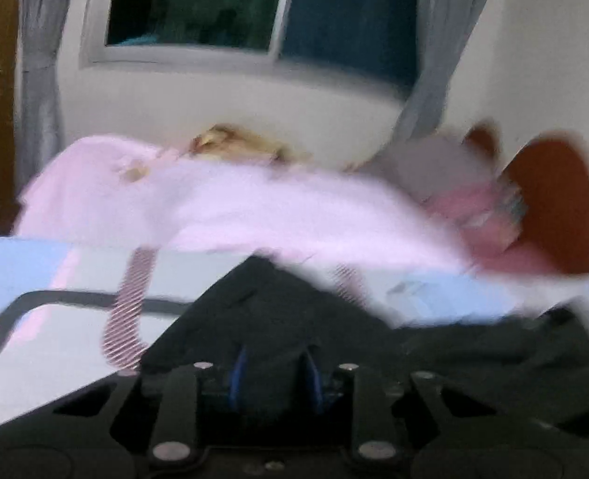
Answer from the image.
Depth reading at the patterned bed sheet at column 26, row 278, in mm? No need to be exact.

Close to 228 mm.

Let me know the depth of the pink pillow at column 471, row 217. Measure in mm. No need to be exact.

1203 mm from the camera.

Less than 800 mm from the camera: is that where the spot at column 332, row 27 is? Yes or no?

no

